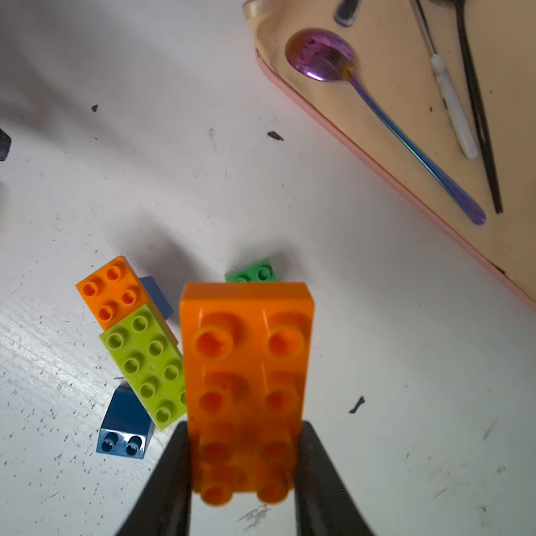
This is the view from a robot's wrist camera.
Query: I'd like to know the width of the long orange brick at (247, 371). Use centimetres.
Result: about 3.1 cm
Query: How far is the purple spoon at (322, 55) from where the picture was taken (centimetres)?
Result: about 23.0 cm
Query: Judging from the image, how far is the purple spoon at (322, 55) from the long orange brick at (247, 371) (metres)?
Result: about 0.240 m
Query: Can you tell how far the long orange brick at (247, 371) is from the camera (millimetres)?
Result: about 77 mm
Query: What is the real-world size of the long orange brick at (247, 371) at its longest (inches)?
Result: about 2.2 in
